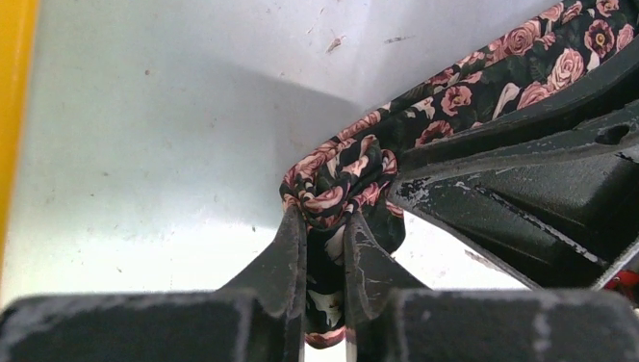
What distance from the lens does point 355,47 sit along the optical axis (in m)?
0.174

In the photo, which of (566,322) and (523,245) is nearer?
(566,322)

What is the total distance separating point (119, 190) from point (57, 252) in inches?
1.13

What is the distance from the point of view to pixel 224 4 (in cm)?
14.6

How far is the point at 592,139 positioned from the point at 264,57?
0.116 metres

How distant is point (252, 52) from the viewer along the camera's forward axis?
0.509 ft

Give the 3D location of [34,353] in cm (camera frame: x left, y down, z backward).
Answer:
(2.2, 1.3, -3.3)

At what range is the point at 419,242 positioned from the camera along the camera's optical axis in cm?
22.5

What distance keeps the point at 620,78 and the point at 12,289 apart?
0.218 metres

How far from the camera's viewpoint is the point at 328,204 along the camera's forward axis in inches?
5.69

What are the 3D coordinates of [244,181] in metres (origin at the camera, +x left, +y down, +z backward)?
(0.030, 0.000, -0.168)

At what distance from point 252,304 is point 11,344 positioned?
0.062ft

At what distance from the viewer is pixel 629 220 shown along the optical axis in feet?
0.423

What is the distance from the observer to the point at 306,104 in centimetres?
17.1

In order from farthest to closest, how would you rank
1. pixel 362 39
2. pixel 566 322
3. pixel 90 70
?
pixel 362 39
pixel 90 70
pixel 566 322

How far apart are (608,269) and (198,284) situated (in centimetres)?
15.0

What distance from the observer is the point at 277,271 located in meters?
0.088

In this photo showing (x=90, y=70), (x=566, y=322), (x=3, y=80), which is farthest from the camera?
(x=90, y=70)

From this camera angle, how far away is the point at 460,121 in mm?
186

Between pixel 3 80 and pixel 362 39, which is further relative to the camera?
pixel 362 39

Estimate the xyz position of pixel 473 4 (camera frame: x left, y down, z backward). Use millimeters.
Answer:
(-76, -87, -197)

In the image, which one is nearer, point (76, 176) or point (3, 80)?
point (3, 80)

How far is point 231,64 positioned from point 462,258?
0.175 m
